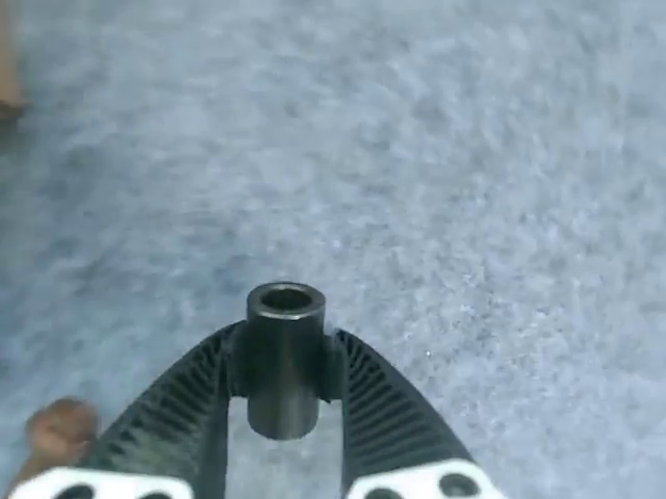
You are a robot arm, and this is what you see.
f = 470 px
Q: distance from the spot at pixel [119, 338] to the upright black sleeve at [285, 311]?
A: ~0.074 m.
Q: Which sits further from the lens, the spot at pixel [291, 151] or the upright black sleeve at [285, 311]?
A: The spot at pixel [291, 151].
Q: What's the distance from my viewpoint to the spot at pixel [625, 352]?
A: ~0.145 m.
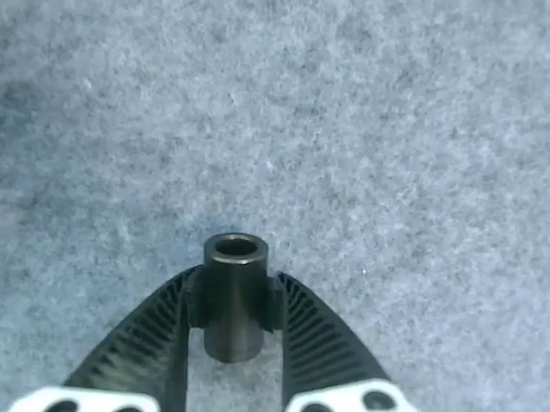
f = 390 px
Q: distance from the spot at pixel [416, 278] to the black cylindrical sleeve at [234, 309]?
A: ~0.058 m.
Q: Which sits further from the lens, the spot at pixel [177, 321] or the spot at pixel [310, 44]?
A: The spot at pixel [310, 44].
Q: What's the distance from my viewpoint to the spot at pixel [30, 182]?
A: ~0.129 m.
